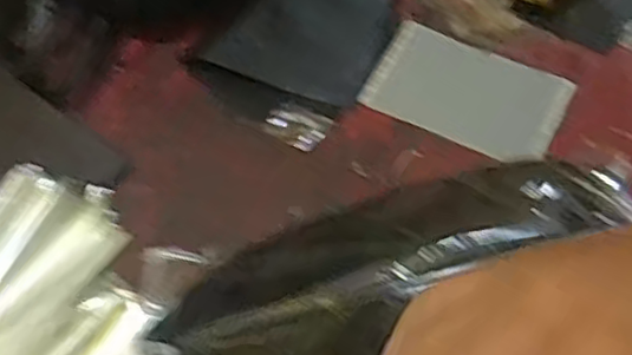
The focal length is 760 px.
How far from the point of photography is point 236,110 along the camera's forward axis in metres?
0.865

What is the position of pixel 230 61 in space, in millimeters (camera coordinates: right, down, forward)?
(-96, -133, 881)

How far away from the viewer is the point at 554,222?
495 mm

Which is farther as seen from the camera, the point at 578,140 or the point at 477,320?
the point at 578,140

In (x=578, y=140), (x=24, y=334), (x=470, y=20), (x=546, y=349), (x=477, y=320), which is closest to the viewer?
(x=546, y=349)

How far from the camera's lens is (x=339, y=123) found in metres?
0.855

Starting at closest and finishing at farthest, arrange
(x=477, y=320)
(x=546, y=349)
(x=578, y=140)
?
(x=546, y=349)
(x=477, y=320)
(x=578, y=140)

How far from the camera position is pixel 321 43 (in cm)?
89.5

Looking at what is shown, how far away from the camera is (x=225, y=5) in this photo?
2.865ft

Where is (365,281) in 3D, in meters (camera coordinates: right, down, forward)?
(0.034, 0.071, 0.519)

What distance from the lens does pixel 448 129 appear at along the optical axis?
0.832m

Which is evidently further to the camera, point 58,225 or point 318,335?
point 58,225

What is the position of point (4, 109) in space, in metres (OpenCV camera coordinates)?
(-0.338, -0.075, 0.854)

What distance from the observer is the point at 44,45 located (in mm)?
850

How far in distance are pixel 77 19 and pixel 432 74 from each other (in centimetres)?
39.8

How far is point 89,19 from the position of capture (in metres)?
0.848

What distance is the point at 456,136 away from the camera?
2.712ft

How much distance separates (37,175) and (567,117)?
579 mm

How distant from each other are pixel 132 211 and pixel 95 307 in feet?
0.453

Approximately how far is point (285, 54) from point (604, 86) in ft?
1.219

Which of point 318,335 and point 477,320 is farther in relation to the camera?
point 318,335

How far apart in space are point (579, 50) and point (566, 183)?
0.429 metres

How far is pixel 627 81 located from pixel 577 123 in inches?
3.53
